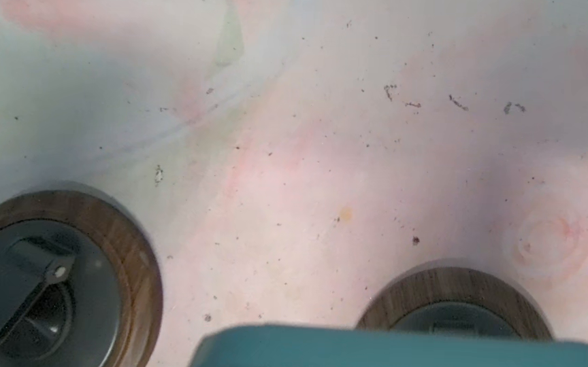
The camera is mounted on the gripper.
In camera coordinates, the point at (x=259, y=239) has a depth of 220 mm.
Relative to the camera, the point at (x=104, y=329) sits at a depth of 230 mm.
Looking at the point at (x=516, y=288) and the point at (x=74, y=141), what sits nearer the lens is the point at (x=516, y=288).
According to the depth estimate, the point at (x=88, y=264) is 232 mm from the camera.
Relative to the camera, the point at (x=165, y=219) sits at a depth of 234 mm.
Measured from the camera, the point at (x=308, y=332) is 68 mm away.
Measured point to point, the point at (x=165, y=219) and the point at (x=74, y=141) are 54 mm apart.
